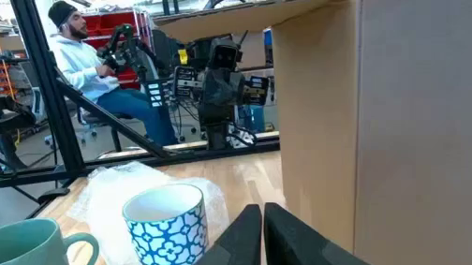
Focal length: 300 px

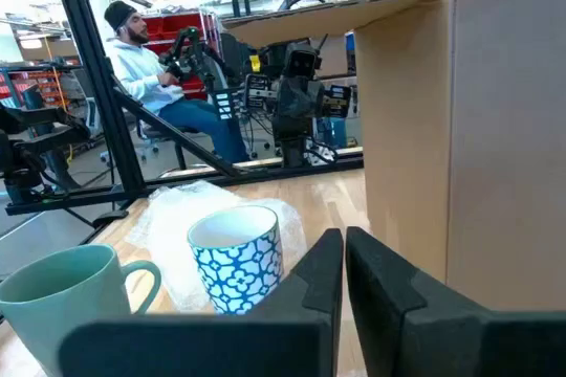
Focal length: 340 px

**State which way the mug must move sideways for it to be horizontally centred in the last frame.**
Right.

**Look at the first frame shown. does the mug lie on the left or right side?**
Left.

